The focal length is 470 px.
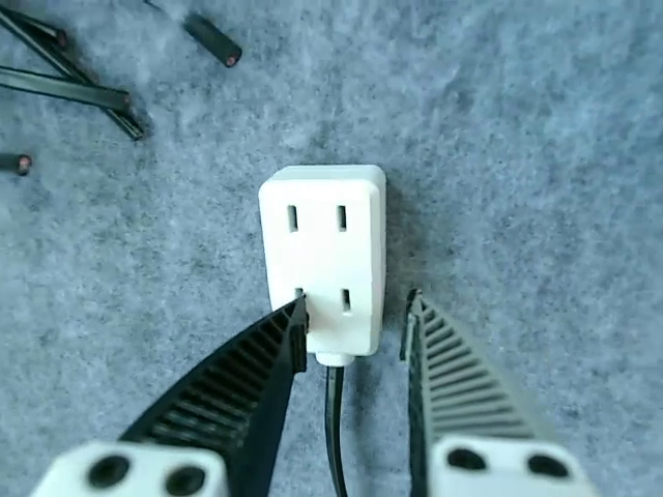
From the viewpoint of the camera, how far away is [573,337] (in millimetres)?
139

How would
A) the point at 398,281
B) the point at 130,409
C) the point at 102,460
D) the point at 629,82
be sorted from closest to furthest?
the point at 102,460
the point at 629,82
the point at 398,281
the point at 130,409

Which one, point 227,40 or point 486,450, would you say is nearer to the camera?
point 486,450

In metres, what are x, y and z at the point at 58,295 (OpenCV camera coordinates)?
(-0.104, 0.016, 0.177)

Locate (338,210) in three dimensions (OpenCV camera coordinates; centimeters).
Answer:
(0.1, -1.1, 12.4)

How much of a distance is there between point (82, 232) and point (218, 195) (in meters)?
0.055

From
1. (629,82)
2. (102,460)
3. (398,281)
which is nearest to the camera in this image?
(102,460)

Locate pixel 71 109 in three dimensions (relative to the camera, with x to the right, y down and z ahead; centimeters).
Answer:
(-8.5, -4.6, 15.2)

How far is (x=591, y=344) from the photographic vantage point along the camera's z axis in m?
0.139

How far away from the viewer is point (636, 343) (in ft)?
0.446

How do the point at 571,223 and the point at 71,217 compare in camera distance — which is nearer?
the point at 571,223

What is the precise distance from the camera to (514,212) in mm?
132

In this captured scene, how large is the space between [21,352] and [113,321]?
0.049m

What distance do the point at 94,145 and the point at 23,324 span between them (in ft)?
0.272

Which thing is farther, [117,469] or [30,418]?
[30,418]

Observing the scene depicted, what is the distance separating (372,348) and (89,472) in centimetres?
8.1

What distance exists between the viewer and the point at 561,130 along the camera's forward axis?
0.122m

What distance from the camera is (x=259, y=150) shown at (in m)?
0.143

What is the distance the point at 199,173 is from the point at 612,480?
165mm

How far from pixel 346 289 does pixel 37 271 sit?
0.400 feet

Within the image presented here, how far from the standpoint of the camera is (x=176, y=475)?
74mm

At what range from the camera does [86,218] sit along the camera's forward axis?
164 mm

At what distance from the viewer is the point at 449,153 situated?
0.131 metres
